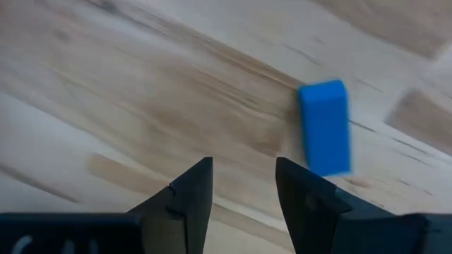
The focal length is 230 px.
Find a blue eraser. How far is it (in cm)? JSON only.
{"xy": [325, 127], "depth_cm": 12.0}
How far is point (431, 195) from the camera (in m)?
0.135
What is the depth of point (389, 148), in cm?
12.6
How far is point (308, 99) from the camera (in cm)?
11.6
